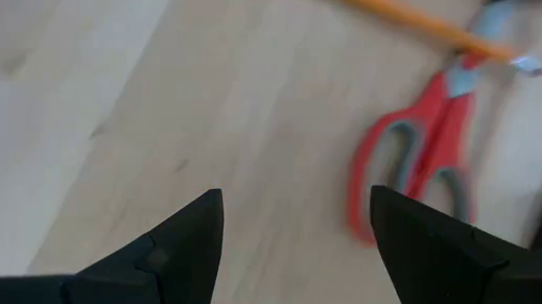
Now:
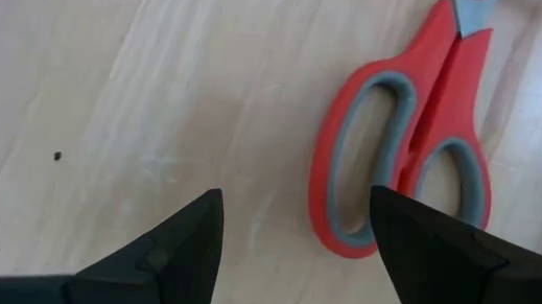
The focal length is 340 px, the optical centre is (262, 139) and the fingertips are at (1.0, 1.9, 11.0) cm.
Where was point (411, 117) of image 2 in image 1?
[419, 151]
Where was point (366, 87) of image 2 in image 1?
[387, 130]
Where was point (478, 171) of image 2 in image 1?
[466, 193]
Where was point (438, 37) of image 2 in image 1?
[436, 97]
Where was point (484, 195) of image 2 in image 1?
[470, 211]
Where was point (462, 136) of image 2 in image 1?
[454, 166]
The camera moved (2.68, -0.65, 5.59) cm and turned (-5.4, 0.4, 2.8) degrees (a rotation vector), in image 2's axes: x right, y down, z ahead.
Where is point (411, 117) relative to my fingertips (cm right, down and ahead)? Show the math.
Same point in image 1: (419, 151)
Lens distortion: small
Without the rotation = (419, 151) rotated by (5.4, -0.4, -2.8) degrees = (416, 111)
Parallax in y = 111 - 117 = -6 px, too small to triangulate
Estimated depth ≈ 12.2 cm
Right of the camera = (x - centre x) · depth / focal length = (411 - 262) · 12.2 / 340 = 5.3 cm
Down from the camera = (y - centre y) · depth / focal length = (117 - 139) · 12.2 / 340 = -0.8 cm
From the fingertips = (right, down, depth) - fingertips = (5.3, -0.8, 12.2) - (1.0, 1.9, 11.0) = (4.3, -2.7, 1.2) cm
If I closed now, would that point be between the fingertips? no
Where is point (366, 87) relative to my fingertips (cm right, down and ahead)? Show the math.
Same point in image 1: (387, 130)
Lens distortion: small
Without the rotation = (387, 130) rotated by (5.4, -0.4, -2.8) degrees = (384, 92)
Parallax in x = 384 - 366 = 18 px
Pixels from centre = 384 - 262 = 122 px
Depth = (focal length · move right - pixels from centre · move ahead) / parallax = (340 · 2.68 - 122 · 5.59) / 18 = (911.2 - 681.98) / 18 = 229.22 / 18 = 12.7 cm
Right of the camera = (x - centre x) · depth / focal length = (366 - 262) · 12.7 / 340 = 3.9 cm
Down from the camera = (y - centre y) · depth / focal length = (87 - 139) · 12.7 / 340 = -1.9 cm
From the fingertips = (right, down, depth) - fingertips = (3.9, -1.9, 12.7) - (1.0, 1.9, 11.0) = (2.9, -3.8, 1.7) cm
If I closed now, would that point be between the fingertips? no
